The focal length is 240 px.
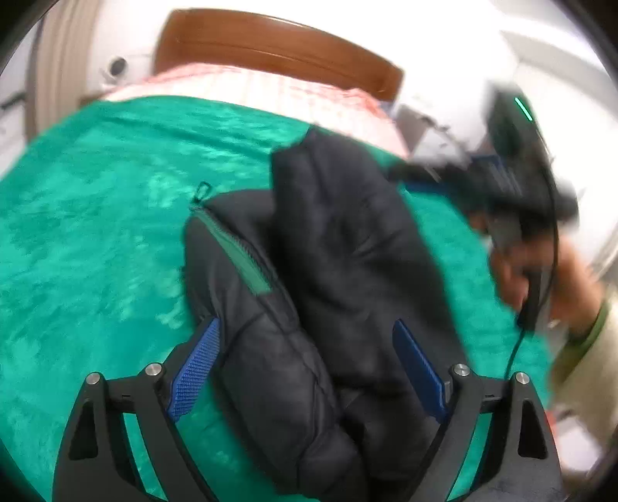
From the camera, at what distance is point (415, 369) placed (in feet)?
0.279

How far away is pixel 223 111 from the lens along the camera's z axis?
2.650ft

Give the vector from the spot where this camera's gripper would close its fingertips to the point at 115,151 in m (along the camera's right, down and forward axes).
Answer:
(-0.512, -0.315, 0.305)

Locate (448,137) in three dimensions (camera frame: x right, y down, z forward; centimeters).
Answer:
(126.7, -107.0, 166.5)

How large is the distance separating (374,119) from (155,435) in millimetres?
1856

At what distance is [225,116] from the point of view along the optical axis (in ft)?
2.528

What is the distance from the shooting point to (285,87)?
4.061ft

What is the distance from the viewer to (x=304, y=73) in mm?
1356

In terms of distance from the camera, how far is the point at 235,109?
0.865m

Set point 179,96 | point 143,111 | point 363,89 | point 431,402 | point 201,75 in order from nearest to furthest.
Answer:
point 431,402
point 143,111
point 179,96
point 201,75
point 363,89

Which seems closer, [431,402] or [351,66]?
[431,402]

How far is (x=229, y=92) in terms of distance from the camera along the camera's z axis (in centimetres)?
103.3

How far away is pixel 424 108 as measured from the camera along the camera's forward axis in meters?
1.725

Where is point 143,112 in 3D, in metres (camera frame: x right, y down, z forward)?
(-0.617, -0.541, 0.615)

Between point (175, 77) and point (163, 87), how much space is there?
0.276 meters

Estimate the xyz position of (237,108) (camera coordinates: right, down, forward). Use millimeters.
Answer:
(-309, -656, 877)

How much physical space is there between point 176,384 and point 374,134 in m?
1.645

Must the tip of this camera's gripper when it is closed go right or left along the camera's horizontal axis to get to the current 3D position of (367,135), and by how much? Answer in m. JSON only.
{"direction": "right", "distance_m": 0.375}

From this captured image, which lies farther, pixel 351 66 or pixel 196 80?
pixel 351 66

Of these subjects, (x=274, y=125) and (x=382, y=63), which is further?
(x=382, y=63)

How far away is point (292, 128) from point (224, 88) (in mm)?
576

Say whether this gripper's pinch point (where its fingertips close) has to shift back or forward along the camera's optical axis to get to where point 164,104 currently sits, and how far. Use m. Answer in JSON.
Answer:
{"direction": "forward", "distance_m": 0.587}

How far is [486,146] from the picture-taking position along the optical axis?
1975 millimetres

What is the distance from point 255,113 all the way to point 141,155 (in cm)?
62.0

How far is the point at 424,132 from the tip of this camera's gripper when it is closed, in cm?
192.6

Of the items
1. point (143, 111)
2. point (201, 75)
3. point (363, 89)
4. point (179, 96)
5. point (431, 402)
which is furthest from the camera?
point (363, 89)
